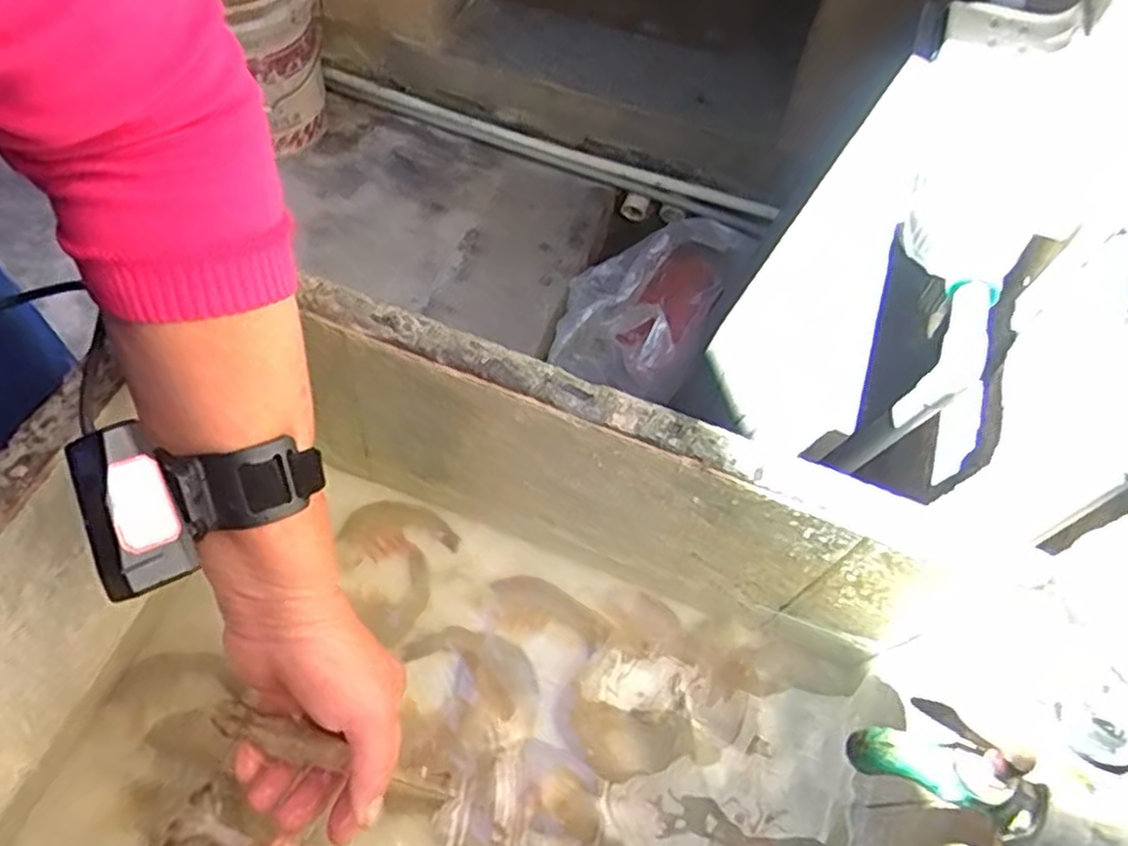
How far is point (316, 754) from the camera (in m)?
0.412
